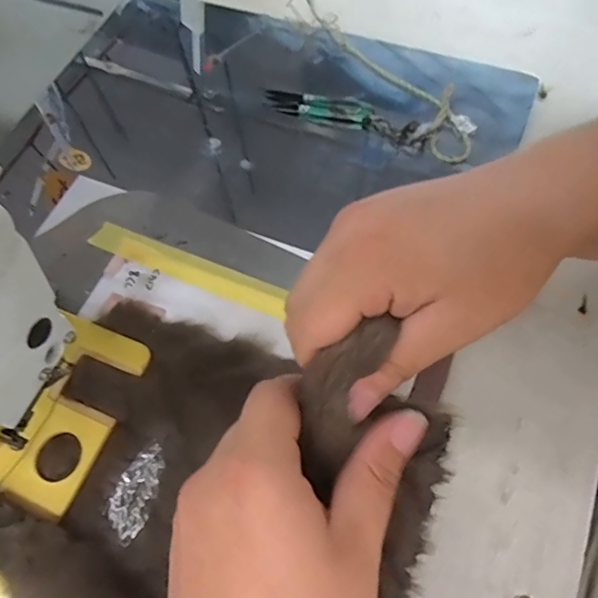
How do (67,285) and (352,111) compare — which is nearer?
(67,285)

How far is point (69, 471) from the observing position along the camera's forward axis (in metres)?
0.330

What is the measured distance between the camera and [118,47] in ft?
1.704

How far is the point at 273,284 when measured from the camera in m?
0.388

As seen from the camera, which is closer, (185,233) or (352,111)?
(185,233)

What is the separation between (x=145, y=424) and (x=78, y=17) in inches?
19.31

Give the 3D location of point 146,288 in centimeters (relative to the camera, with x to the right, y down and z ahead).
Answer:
(-12.3, -0.9, 39.5)

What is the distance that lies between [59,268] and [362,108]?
0.985ft

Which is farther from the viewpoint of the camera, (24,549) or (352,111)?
(352,111)

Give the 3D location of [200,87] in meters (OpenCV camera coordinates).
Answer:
(-0.097, -0.210, 0.488)

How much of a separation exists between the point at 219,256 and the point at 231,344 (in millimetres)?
83

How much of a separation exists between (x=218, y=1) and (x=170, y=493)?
0.536 meters

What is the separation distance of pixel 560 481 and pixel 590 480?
0.024 meters

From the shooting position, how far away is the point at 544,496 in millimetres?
334

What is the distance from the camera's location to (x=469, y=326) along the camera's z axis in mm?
197

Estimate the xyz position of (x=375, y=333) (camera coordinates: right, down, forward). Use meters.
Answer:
(0.032, 0.015, 0.210)

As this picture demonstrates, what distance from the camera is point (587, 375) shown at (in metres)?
0.377

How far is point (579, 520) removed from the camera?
1.070ft

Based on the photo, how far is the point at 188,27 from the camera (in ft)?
1.736

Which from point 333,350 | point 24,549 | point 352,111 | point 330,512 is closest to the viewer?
point 330,512

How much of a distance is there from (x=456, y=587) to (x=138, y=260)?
329 mm

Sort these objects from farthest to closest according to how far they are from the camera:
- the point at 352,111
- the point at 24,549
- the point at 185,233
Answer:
the point at 352,111, the point at 185,233, the point at 24,549

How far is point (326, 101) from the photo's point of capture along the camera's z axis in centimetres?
46.4
